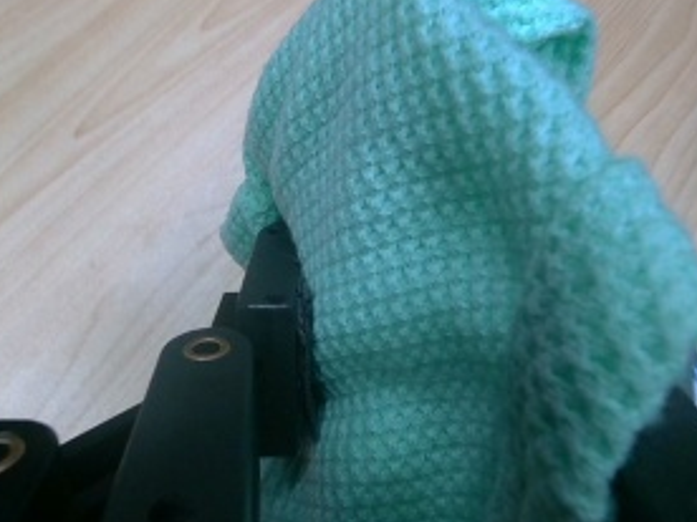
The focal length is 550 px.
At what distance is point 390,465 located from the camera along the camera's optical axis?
8.1 cm

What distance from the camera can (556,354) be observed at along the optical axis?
0.206ft

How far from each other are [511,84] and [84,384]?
0.19 meters

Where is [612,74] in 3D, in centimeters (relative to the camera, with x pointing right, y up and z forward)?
(12.4, 8.8, 26.1)

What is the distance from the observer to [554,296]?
64 millimetres

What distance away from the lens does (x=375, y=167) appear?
78 millimetres

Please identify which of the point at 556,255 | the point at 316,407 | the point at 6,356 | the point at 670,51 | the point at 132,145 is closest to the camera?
the point at 556,255

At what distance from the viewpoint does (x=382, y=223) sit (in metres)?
0.08

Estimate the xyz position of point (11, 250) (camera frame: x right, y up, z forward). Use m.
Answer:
(-0.136, 0.004, 0.216)

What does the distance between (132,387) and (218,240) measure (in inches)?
2.58

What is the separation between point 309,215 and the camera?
88 mm

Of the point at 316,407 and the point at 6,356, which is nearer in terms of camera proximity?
the point at 316,407

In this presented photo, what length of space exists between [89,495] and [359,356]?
1.59 inches

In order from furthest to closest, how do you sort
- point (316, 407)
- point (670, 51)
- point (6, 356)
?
point (670, 51)
point (6, 356)
point (316, 407)

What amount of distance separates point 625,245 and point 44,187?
230 millimetres

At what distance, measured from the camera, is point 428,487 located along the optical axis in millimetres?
80

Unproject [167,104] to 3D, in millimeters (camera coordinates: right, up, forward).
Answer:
(-80, 69, 241)

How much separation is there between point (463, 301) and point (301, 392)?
0.102 feet

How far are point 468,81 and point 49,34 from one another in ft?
0.81

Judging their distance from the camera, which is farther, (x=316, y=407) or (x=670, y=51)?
(x=670, y=51)

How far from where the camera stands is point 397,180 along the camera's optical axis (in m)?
0.08

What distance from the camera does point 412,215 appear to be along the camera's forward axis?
0.254 ft

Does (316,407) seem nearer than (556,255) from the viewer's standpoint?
No
